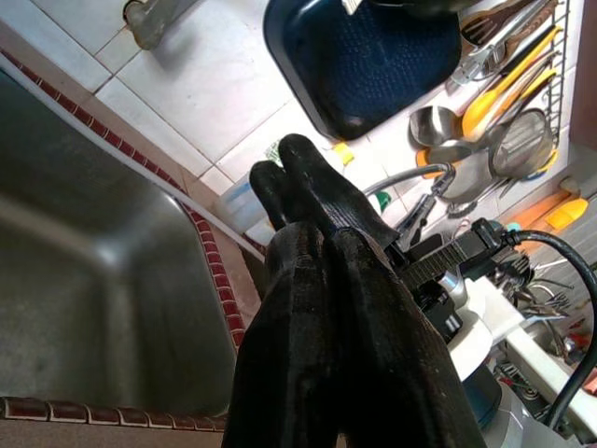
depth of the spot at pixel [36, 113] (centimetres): 35.6
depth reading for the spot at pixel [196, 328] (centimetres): 41.5
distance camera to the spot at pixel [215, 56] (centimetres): 48.7
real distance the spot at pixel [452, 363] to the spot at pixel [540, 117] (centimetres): 90.3
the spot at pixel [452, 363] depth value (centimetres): 6.1
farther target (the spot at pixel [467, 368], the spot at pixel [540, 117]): spot at pixel [540, 117]
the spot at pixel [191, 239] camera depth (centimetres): 47.9
